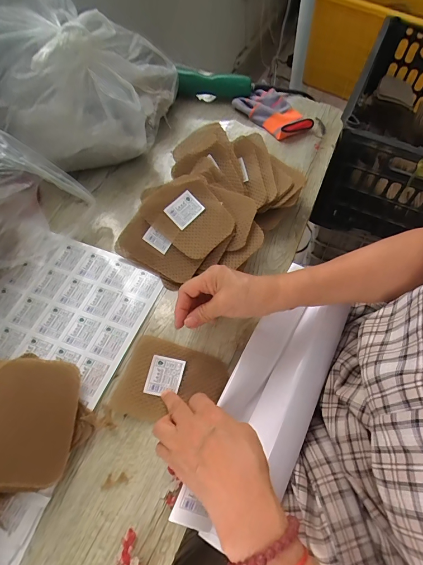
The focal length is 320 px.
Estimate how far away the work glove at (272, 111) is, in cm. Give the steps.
Edges: (231, 102), (313, 125)
True span ≈ 16.3 cm
Span in the image = √((313 − 231)² + (125 − 102)²) = 85 px
Depth = focal length × true span ÷ span in the image = 320 × 16.3 ÷ 85 = 61.4 cm
